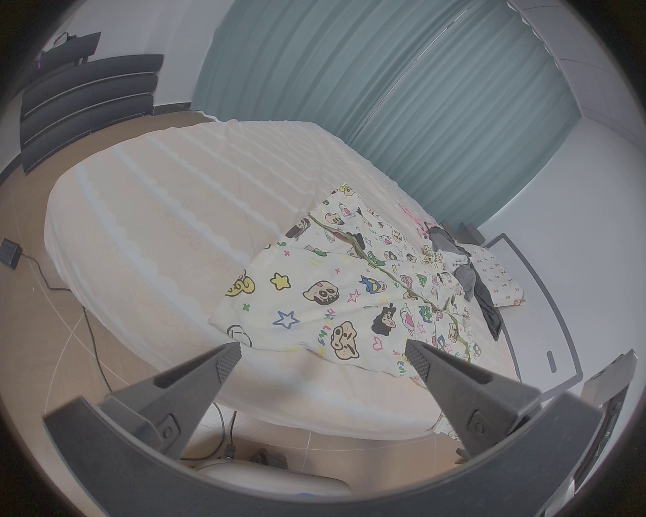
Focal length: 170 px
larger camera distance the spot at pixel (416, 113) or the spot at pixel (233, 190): the spot at pixel (416, 113)
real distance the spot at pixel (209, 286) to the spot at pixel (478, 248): 186.8 centimeters
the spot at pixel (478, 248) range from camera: 123.5 centimeters
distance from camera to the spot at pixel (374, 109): 110.2 centimeters
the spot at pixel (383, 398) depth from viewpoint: 17.9 centimeters
